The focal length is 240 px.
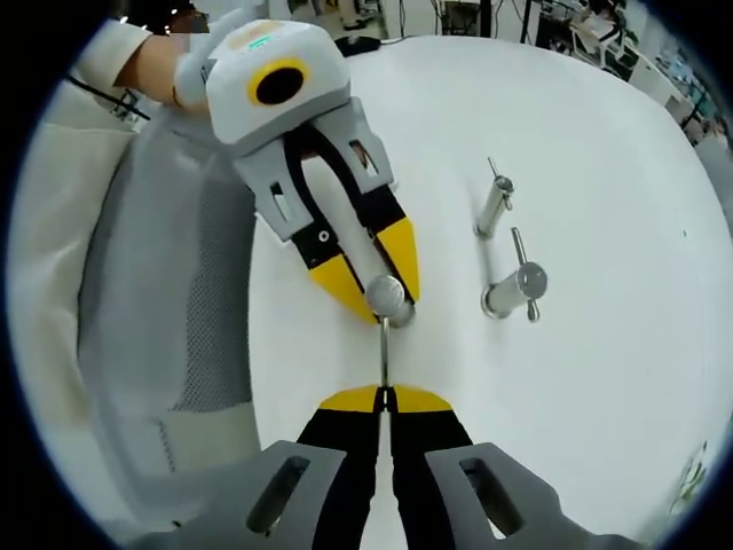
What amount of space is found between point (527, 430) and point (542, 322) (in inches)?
3.38

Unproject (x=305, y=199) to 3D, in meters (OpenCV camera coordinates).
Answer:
(-0.041, -0.044, 0.126)

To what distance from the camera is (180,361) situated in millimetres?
174

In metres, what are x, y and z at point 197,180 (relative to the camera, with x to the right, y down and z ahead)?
(-0.201, -0.110, 0.198)

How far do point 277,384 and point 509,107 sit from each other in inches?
15.33

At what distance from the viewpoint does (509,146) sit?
0.196 metres

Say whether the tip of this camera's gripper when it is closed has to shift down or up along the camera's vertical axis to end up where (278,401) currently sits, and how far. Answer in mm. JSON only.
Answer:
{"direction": "down", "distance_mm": 41}

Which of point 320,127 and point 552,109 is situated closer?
point 320,127

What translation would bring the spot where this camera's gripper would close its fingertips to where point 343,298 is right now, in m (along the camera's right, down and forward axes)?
(-0.023, -0.052, 0.005)

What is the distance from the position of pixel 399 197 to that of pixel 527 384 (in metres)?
0.184

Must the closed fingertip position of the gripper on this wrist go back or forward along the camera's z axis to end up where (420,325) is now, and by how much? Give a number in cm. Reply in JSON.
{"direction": "forward", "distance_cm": 4.6}

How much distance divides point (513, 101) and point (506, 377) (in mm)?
317

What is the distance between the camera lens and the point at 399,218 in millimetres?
130

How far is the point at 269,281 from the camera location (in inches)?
7.99

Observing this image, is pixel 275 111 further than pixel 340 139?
No

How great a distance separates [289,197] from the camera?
12.1 centimetres

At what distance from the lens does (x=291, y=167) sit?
0.126 m

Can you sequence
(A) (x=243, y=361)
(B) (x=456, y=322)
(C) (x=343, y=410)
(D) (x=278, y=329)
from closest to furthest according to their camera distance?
(C) (x=343, y=410), (B) (x=456, y=322), (D) (x=278, y=329), (A) (x=243, y=361)

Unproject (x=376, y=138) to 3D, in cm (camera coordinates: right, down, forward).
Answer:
(-0.1, -8.2, 12.4)

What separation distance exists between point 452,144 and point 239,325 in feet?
0.962

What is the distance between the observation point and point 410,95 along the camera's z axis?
0.778ft

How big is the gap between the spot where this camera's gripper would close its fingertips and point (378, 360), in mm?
45

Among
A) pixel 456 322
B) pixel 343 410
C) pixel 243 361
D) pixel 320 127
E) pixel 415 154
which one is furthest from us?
pixel 243 361

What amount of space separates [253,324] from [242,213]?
5.47 inches

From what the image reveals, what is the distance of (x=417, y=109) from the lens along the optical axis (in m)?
0.228

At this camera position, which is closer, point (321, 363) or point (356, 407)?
point (356, 407)

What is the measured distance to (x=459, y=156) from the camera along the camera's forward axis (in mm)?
202
